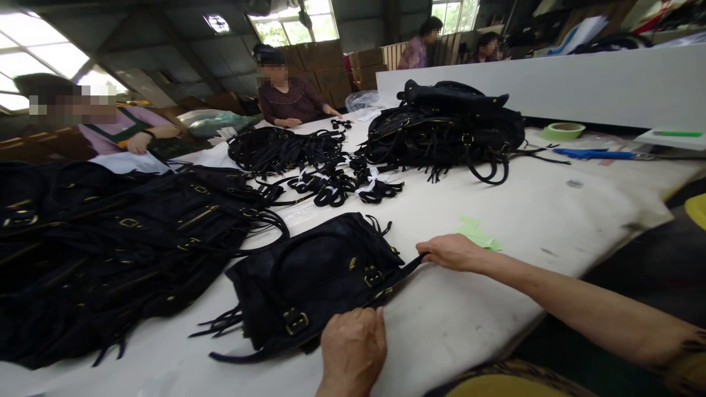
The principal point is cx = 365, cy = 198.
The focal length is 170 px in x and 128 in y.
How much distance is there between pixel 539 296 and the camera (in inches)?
9.30

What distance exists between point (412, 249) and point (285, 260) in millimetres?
272

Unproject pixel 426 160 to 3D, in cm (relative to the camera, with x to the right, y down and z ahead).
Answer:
(22.1, -18.4, 62.6)

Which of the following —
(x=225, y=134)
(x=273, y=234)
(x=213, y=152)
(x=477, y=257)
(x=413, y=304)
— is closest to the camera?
(x=477, y=257)

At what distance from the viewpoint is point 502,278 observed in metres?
0.256

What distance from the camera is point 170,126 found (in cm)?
103.1

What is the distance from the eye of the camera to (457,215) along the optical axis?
471 millimetres

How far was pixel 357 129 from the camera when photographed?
119.3 centimetres

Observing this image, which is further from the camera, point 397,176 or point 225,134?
point 225,134

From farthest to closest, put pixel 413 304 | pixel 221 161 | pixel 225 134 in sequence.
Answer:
pixel 225 134, pixel 221 161, pixel 413 304

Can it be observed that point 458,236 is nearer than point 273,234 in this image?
Yes

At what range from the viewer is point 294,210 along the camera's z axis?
59.2 centimetres

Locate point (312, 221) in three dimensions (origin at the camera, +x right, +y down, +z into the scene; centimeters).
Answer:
(-16.9, 9.6, 54.8)

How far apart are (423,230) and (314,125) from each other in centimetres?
139.7

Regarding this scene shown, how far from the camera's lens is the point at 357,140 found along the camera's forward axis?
1030mm

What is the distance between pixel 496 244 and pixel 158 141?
1.938m

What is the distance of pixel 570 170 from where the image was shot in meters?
0.547

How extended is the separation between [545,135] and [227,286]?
1289 mm

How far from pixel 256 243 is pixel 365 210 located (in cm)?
34.2

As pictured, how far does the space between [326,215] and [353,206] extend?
9.8 cm

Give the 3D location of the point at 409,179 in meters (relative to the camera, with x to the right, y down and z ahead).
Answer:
(0.161, -0.091, 0.633)

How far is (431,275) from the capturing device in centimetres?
35.8

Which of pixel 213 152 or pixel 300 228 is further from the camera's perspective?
pixel 213 152
